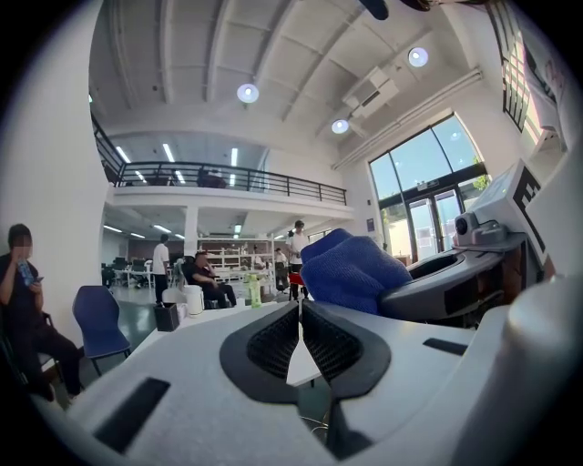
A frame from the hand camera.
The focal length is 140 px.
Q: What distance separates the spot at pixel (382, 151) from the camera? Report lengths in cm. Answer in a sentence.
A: That's 414 cm.
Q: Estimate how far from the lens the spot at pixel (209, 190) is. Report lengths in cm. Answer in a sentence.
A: I'd say 302 cm.
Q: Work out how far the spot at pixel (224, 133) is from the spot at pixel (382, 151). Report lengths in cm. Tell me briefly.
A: roughly 544 cm
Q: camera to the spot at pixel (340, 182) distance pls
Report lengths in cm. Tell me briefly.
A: About 565 cm from the camera.
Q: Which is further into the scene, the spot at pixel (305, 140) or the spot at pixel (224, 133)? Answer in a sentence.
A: The spot at pixel (305, 140) is deeper.
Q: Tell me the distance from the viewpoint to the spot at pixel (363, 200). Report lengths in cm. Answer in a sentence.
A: The depth is 474 cm.
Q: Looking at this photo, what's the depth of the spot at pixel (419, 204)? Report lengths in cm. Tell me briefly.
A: 322 cm.
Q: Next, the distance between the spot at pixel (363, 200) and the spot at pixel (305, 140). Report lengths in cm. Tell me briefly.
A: Roughly 329 cm in a straight line.
